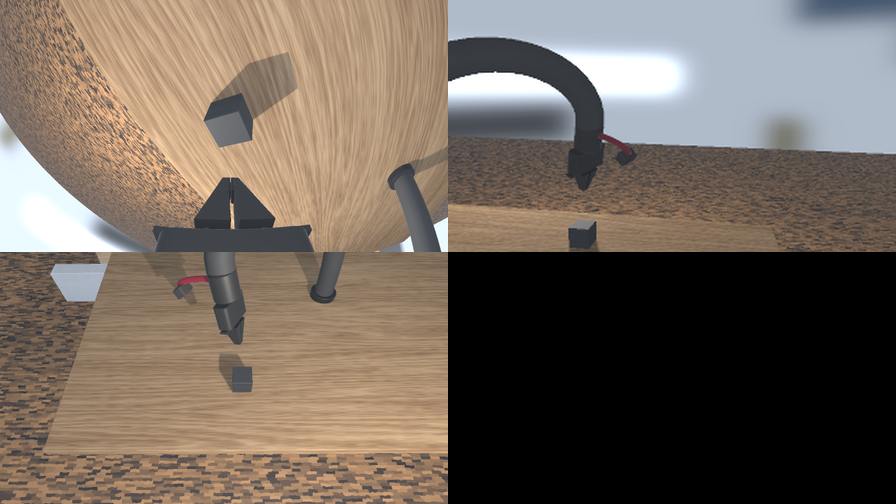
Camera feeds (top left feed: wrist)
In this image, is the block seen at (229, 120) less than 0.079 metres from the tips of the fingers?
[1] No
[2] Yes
[1]
